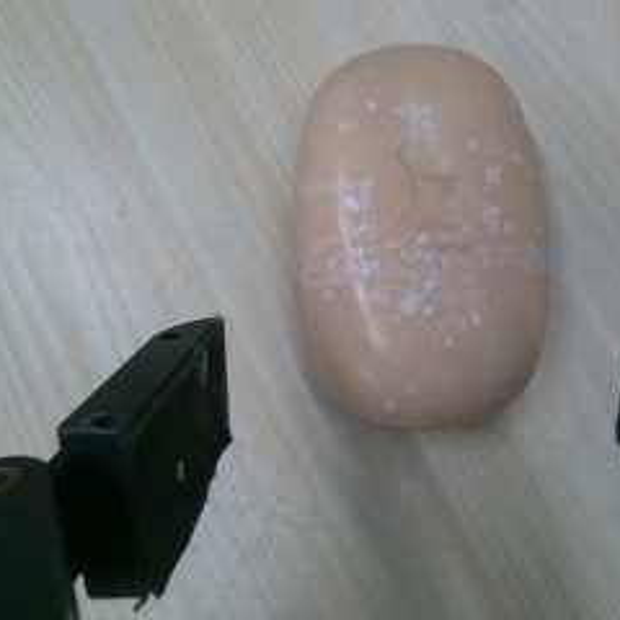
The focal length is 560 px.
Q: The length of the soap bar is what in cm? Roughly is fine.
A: 9
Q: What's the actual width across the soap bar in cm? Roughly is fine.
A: 6
